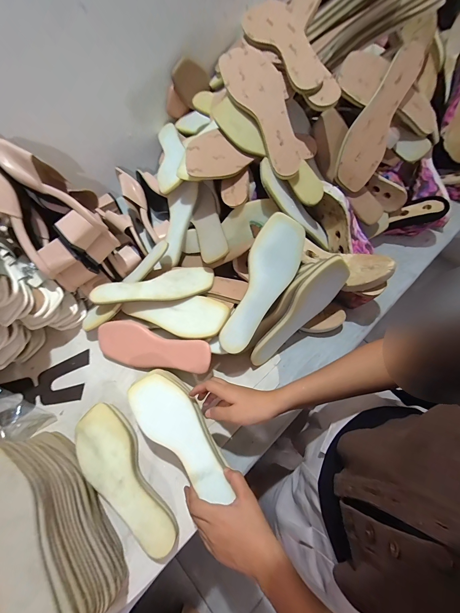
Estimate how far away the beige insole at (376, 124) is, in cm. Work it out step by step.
Opposite edges: (417, 41), (343, 188)
Physical size ≈ 31.0 cm
Size in the image = √((417 - 343)² + (188 - 41)²) = 165 px
Focal length ≈ 260 px
Depth = focal length · physical size / size in the image = 260 · 31.0 / 165 = 48.8 cm
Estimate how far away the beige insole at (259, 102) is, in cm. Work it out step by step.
Opposite edges: (229, 50), (299, 168)
Physical size ≈ 24.0 cm
Size in the image = √((299 - 229)² + (168 - 50)²) = 137 px
Depth = focal length · physical size / size in the image = 260 · 24.0 / 137 = 45.5 cm
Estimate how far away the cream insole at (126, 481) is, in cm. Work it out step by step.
Opposite edges: (89, 409), (161, 561)
Physical size ≈ 27.5 cm
Size in the image = √((161 - 89)² + (561 - 409)²) = 168 px
Depth = focal length · physical size / size in the image = 260 · 27.5 / 168 = 42.6 cm
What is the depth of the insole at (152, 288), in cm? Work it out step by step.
Opposite edges: (90, 300), (213, 276)
Physical size ≈ 24.8 cm
Size in the image = √((213 - 90)² + (300 - 276)²) = 125 px
Depth = focal length · physical size / size in the image = 260 · 24.8 / 125 = 51.6 cm
